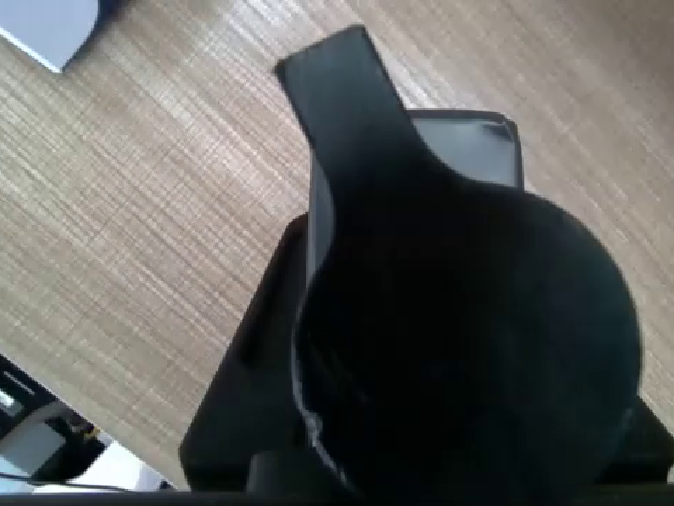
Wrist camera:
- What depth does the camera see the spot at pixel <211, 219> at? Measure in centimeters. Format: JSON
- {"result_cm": 18.9}
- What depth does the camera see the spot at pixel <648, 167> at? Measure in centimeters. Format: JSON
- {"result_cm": 19.7}
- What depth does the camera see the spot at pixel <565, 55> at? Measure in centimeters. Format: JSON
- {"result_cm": 19.0}
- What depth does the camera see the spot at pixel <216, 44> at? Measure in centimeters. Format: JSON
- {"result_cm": 18.2}
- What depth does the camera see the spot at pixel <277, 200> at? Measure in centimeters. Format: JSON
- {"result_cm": 18.9}
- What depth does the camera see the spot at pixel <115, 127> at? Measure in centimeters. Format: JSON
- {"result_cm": 18.3}
